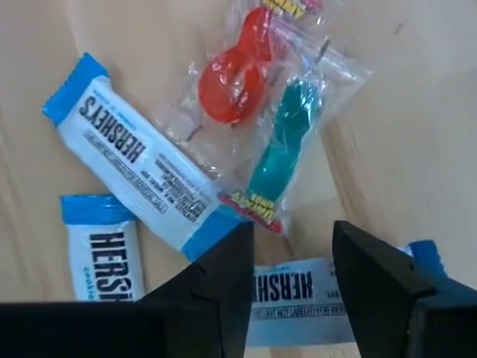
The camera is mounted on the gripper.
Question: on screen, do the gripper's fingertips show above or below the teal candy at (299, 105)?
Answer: below

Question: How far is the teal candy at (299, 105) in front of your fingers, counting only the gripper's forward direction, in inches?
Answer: 0.6 in

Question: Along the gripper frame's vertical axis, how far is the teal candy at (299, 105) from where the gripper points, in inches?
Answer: up 1.6 in

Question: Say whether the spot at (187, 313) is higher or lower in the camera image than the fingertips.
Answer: lower

